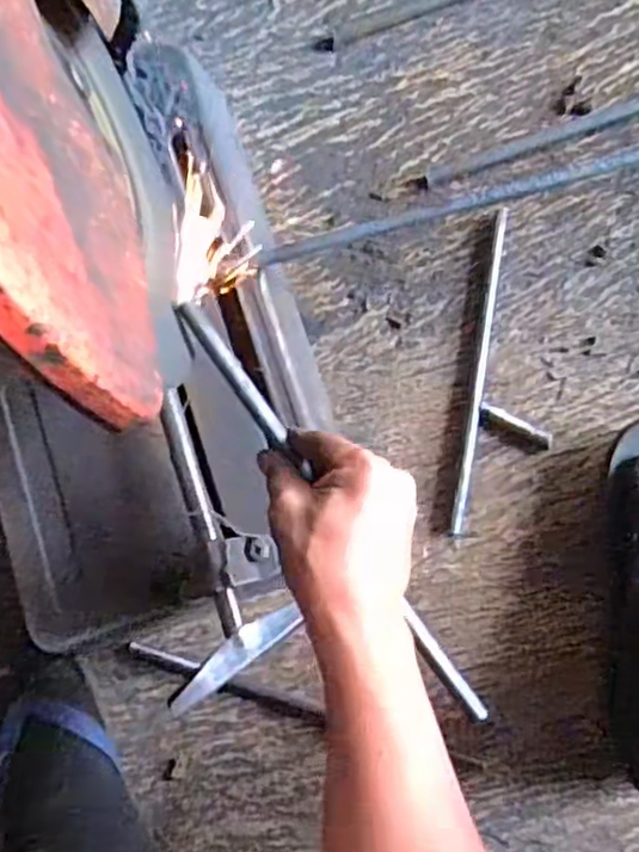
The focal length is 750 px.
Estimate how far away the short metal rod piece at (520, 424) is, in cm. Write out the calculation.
Edge pixels: (480, 408), (551, 446)
True size ≈ 6.6 cm
Size in pixels = √((551 − 480)² + (446 − 408)²) = 81 px
Distance from the camera = focal length × true size ÷ size in pixels = 750 × 6.6 ÷ 81 = 61.1 cm
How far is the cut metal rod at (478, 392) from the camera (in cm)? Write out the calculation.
Edge pixels: (501, 209), (456, 536)
True size ≈ 27.3 cm
Size in pixels = √((501 − 456)² + (536 − 209)²) = 330 px
Distance from the camera = focal length × true size ÷ size in pixels = 750 × 27.3 ÷ 330 = 62.0 cm
